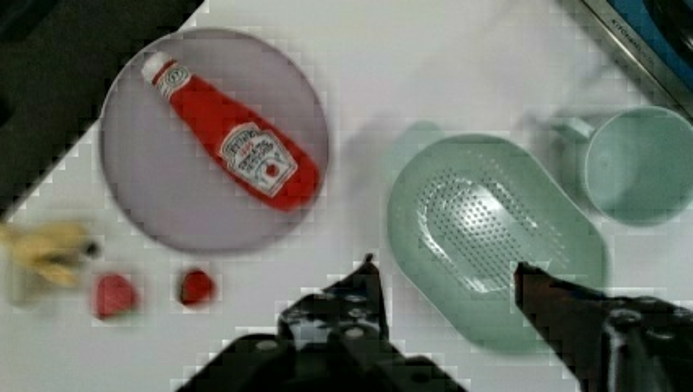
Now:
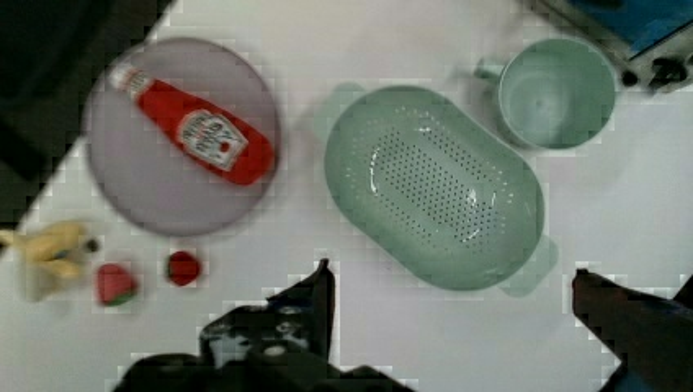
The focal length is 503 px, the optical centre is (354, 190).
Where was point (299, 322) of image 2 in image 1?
on the gripper
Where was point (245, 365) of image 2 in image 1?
on the gripper
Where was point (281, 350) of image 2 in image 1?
on the gripper
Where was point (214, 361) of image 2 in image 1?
on the gripper
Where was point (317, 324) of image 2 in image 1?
on the gripper
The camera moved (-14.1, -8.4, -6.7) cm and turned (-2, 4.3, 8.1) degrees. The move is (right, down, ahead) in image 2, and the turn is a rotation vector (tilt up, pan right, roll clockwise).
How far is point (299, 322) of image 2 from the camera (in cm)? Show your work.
Same point in image 1: it moves with the camera, so can't triangulate
Depth by eye ≈ 11.6 cm
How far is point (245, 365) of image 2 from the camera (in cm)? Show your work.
Same point in image 1: it moves with the camera, so can't triangulate
Depth by eye ≈ 10.4 cm
